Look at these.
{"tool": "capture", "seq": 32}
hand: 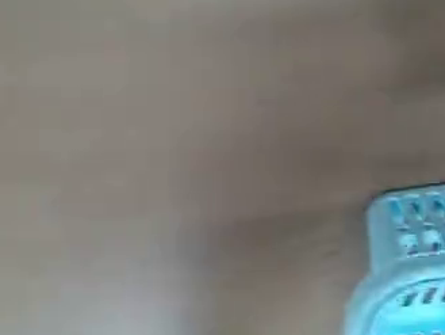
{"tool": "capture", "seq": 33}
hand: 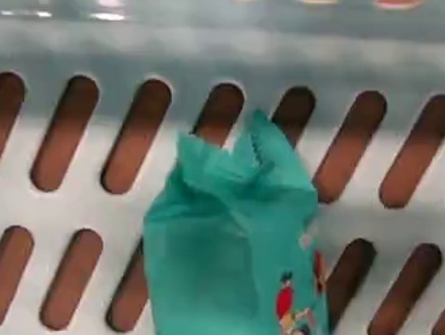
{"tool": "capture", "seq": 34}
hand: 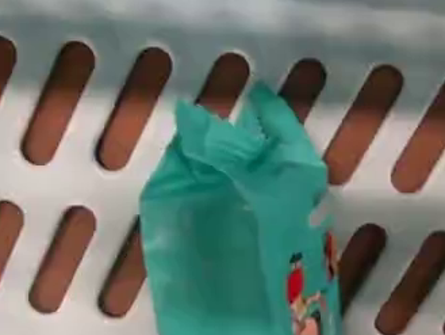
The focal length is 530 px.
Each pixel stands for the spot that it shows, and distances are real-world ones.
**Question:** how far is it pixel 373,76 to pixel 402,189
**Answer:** 3.4 cm

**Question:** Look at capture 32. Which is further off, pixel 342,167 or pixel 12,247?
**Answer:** pixel 12,247

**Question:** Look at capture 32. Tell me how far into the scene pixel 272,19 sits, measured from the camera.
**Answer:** 44.8 cm

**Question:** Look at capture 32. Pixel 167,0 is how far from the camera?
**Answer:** 45.4 cm

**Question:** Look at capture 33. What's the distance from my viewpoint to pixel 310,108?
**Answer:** 16.1 cm

